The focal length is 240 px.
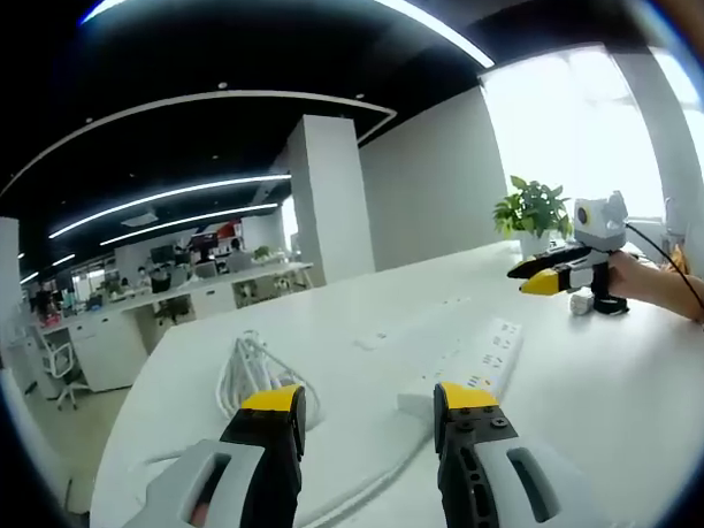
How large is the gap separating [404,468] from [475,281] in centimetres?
67.0

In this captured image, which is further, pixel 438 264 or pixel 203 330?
pixel 438 264

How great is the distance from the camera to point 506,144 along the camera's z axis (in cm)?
212.5

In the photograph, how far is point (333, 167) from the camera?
3.08 meters

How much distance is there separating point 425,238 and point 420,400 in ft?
11.09

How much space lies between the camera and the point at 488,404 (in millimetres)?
75

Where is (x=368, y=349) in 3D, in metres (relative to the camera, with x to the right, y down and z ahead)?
(0.028, 0.146, 0.397)

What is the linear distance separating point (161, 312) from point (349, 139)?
3443mm

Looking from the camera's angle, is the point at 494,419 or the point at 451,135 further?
the point at 451,135

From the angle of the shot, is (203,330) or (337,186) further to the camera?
(337,186)

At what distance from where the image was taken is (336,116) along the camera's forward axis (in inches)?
132.17

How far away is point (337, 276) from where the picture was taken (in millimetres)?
3038

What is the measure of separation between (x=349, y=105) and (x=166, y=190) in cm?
392.0

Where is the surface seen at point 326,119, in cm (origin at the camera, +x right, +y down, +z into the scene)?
(-39.1, -208.4, 302.8)

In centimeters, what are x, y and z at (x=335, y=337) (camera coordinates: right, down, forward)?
(-3.4, 14.8, 47.2)

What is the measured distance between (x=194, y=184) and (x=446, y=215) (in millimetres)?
4625

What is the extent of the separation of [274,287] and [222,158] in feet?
8.98

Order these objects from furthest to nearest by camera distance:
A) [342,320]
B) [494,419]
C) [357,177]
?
[357,177]
[342,320]
[494,419]

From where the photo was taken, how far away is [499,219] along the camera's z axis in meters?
0.99

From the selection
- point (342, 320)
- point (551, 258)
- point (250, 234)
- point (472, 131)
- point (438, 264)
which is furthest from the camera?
point (250, 234)

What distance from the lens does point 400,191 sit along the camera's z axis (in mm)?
3654

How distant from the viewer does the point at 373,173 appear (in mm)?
4103

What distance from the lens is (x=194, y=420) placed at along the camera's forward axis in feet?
0.71
